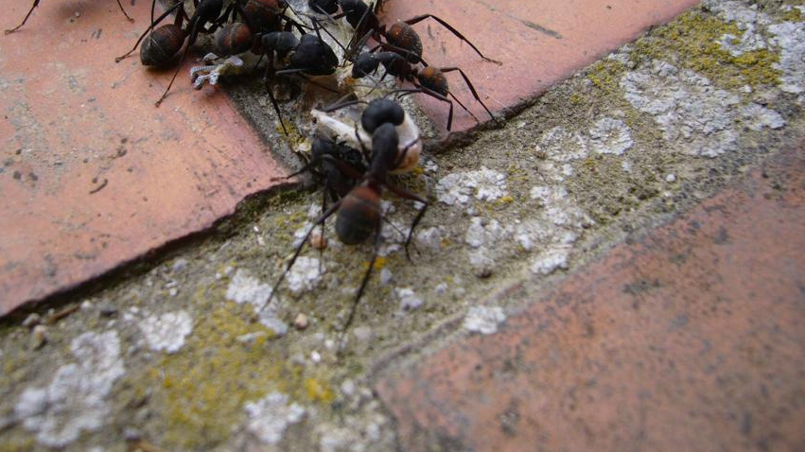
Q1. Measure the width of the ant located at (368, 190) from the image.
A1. 0.3 inches

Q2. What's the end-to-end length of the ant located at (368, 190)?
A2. 0.6 inches

